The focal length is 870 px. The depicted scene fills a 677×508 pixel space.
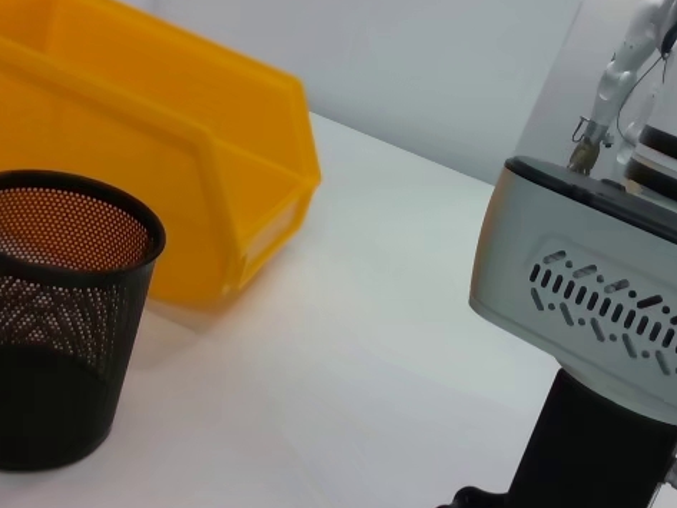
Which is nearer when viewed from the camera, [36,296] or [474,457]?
[36,296]

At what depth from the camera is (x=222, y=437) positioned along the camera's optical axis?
0.435m

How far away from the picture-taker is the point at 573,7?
2.647ft

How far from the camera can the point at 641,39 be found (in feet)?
7.111

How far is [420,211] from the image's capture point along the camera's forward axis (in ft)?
2.459

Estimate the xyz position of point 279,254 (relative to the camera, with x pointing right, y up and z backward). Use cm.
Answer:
(-4.1, 0.0, -61.0)

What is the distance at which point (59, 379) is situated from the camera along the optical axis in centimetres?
36.6

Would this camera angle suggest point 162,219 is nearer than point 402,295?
Yes

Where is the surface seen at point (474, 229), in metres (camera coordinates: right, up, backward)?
(0.118, 0.021, -0.753)

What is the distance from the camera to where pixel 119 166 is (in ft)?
1.566

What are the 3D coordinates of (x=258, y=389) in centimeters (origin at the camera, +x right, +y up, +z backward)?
(-4.3, -7.4, -47.6)

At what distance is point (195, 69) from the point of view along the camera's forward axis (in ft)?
1.888

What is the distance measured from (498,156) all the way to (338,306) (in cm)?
37.1

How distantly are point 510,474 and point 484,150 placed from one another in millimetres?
462

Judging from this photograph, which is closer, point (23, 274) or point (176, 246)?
point (23, 274)

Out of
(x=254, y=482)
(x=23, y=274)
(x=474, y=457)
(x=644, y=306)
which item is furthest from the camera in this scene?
(x=474, y=457)

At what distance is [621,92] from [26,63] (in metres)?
1.995

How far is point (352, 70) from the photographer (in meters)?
0.878

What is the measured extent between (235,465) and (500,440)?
165 millimetres

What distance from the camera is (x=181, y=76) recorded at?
0.580m

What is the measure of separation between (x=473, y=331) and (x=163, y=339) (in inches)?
8.67

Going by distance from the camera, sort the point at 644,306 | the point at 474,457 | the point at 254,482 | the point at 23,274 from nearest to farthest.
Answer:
the point at 644,306, the point at 23,274, the point at 254,482, the point at 474,457

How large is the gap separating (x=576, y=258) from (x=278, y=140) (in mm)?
387
